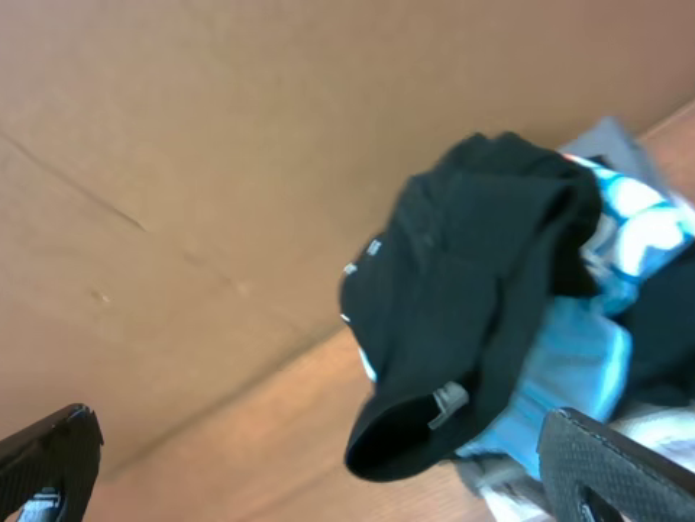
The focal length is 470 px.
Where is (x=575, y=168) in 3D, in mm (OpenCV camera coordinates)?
(134, -54, 283)

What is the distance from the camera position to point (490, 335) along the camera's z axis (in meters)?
0.259

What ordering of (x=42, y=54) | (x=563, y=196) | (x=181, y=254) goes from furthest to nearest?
1. (x=181, y=254)
2. (x=42, y=54)
3. (x=563, y=196)

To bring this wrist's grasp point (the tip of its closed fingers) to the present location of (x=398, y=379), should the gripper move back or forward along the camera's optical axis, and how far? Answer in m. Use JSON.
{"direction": "forward", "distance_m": 0.183}

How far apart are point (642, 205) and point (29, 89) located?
440 mm

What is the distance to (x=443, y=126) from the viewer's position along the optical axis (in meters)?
0.473

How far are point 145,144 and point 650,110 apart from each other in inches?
20.52

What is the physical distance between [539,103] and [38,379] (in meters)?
0.645

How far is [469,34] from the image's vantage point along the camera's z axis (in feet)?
1.370

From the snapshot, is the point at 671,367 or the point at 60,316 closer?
the point at 671,367

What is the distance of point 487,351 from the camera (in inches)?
10.21

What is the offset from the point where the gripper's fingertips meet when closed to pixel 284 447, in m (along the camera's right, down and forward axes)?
(-0.071, 0.192, 0.472)

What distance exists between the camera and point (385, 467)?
25.7 centimetres

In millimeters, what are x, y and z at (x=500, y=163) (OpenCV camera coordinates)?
(101, -65, 319)

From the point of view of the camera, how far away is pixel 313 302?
58.9 cm

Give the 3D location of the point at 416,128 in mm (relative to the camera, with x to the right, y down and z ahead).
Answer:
(67, -130, 466)

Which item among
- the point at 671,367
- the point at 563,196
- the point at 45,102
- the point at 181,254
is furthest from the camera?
the point at 181,254

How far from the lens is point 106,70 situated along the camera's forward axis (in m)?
0.350

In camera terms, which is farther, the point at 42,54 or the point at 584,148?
the point at 584,148

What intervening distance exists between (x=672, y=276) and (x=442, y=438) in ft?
0.581

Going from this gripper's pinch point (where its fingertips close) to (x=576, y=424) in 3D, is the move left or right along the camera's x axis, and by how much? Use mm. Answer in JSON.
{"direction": "right", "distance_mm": 47}

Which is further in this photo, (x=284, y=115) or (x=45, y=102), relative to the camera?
(x=284, y=115)

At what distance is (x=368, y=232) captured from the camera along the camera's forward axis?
1.763ft

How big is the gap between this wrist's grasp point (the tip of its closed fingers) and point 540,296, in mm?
185

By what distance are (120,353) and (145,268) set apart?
140 mm

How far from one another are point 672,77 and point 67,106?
0.580 meters

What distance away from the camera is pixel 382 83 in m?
0.426
